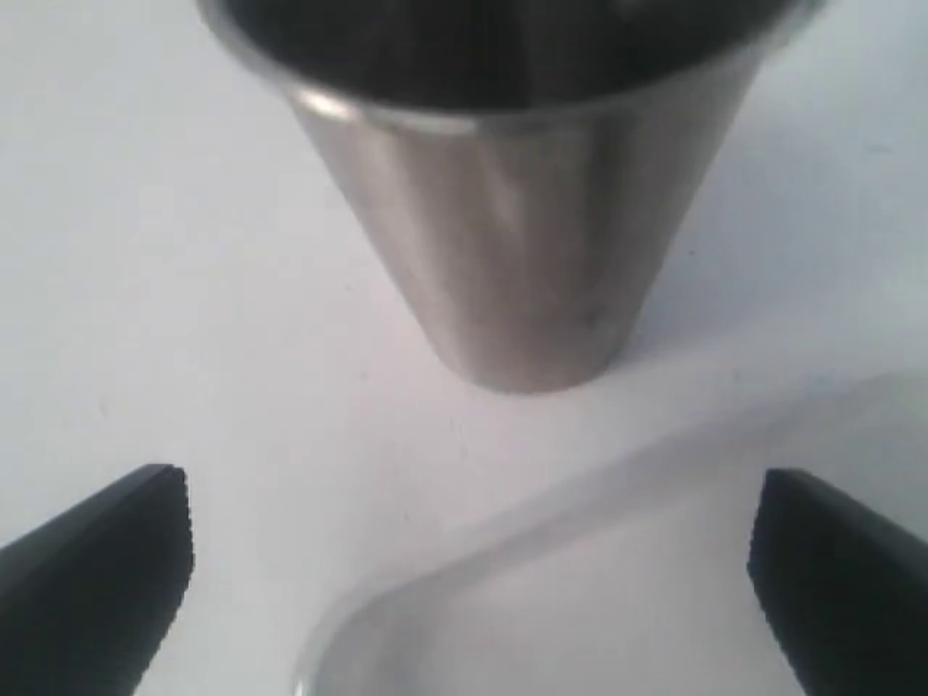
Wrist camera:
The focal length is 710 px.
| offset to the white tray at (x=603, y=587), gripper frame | right: 1 inch, then down: 2 inches, then forward: 1 inch |
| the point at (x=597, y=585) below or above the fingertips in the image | below |
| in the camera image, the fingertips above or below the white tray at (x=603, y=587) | above |
